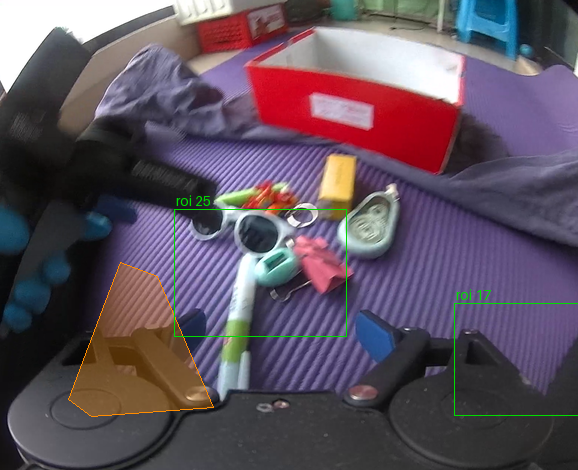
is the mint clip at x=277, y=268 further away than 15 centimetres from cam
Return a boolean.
true
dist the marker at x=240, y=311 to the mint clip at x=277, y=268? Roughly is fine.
5 centimetres
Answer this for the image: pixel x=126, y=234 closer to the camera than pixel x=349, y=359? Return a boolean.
false
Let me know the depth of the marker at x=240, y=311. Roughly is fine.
22 centimetres
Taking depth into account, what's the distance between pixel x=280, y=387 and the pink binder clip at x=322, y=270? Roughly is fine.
10 centimetres
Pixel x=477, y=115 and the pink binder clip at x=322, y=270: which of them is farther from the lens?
pixel x=477, y=115
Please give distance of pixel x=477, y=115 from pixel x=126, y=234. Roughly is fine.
63 centimetres
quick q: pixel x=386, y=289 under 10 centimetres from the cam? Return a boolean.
false
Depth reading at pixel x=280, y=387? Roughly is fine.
19 centimetres
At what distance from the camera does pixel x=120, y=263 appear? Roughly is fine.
28 centimetres
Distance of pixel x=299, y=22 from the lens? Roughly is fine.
112 centimetres
